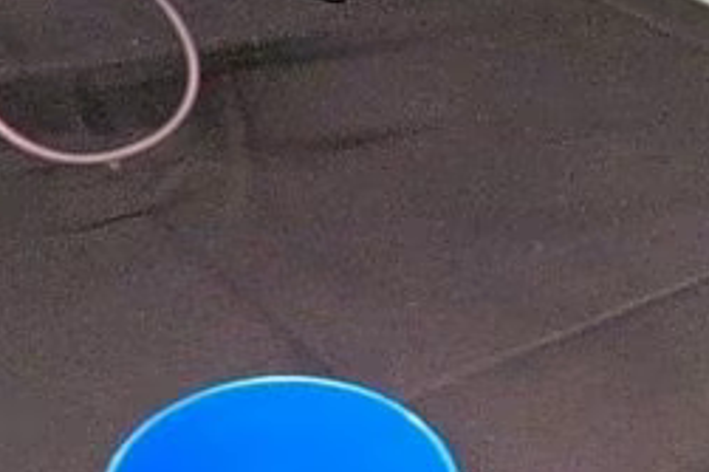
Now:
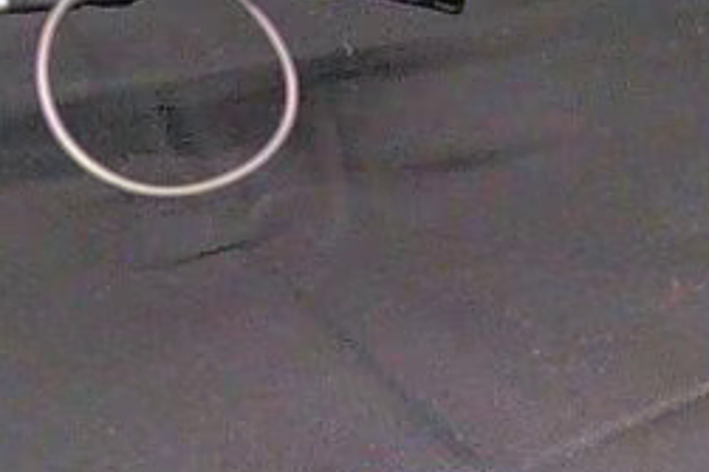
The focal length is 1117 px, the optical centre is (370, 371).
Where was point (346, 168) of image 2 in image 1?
[249, 146]
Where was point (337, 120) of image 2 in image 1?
[243, 103]
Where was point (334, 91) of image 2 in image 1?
[241, 78]
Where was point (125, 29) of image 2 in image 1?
[45, 19]
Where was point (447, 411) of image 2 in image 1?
[331, 353]
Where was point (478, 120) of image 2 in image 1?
[372, 105]
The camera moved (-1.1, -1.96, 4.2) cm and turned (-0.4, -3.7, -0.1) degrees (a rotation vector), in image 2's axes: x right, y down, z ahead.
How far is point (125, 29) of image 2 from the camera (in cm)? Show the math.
Match in image 1: (45, 19)
Lens distortion: small
Corrected for the turn = (45, 19) rotated by (0.4, 3.7, 0.1) degrees = (122, 16)
Shift in y = 16 − 29 = -13 px
Pixels from centre = 16 − 371 = -355 px
Depth = (focal length × move down − pixels from centre × move ahead) / shift = (1117 × (-1.96) − (-355) × 4.2) / (-13) = (-2189.32 − (-1491)) / (-13) = -698.32 / (-13) = 53.7 cm
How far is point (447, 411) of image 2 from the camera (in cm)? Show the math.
Match in image 1: (331, 353)
Lens distortion: small
Corrected for the turn = (331, 353) rotated by (0.4, 3.7, 0.1) degrees = (403, 345)
Shift in y = 345 − 411 = -66 px
Pixels from centre = 345 − 371 = -26 px
Depth = (focal length × move down − pixels from centre × move ahead) / shift = (1117 × (-1.96) − (-26) × 4.2) / (-66) = (-2189.32 − (-109.2)) / (-66) = -2080.12 / (-66) = 31.5 cm
